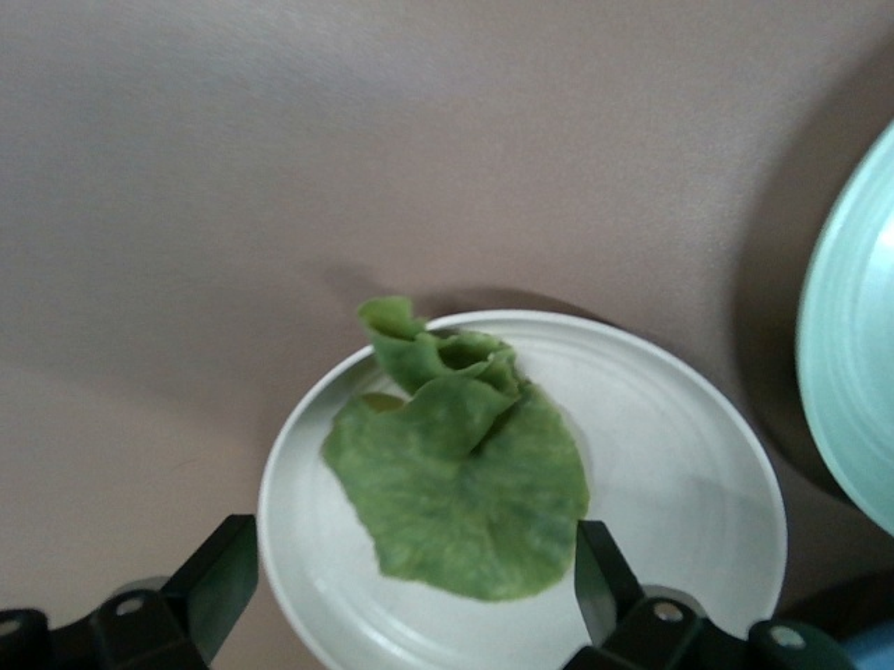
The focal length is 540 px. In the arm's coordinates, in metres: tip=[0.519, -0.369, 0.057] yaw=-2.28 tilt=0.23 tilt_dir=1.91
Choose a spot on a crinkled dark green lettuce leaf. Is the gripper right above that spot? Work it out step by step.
Crinkled dark green lettuce leaf: at (458, 485)
Where the gripper would land: (438, 468)
Error right in the picture ≈ 0.007 m
Error up in the picture ≈ -0.008 m
Picture right, in the arm's axes = (cos(yaw), sin(yaw)) = (cos(-2.28), sin(-2.28)) = (-0.651, -0.759)
Picture up, in the arm's axes = (-sin(yaw), cos(yaw)) = (0.759, -0.651)
Move = error right · picture right + error up · picture up = 0.007 · (-0.651, -0.759) + (-0.008) · (0.759, -0.651) = (-0.011, 0.000) m
New position = tip + move = (0.519, -0.369) + (-0.011, 0.000) = (0.508, -0.369) m
Length of the move = √((-0.011)² + 0.000²) = 0.011 m
Lined up (within 0.02 m)? 0.011 < 0.02, so yes
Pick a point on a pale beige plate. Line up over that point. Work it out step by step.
Pale beige plate: at (671, 461)
Where the gripper would land: (438, 468)
Error right in the picture ≈ 0.089 m
Error up in the picture ≈ 0.001 m
Picture right, in the arm's axes = (cos(yaw), sin(yaw)) = (cos(-2.28), sin(-2.28)) = (-0.651, -0.759)
Picture up, in the arm's axes = (-sin(yaw), cos(yaw)) = (0.759, -0.651)
Move = error right · picture right + error up · picture up = 0.089 · (-0.651, -0.759) + 0.001 · (0.759, -0.651) = (-0.057, -0.068) m
New position = tip + move = (0.519, -0.369) + (-0.057, -0.068) = (0.462, -0.437) m
Length of the move = √((-0.057)² + (-0.068)²) = 0.089 m
Lined up before the move (within 0.02 m)? 0.089 ≥ 0.02, so no
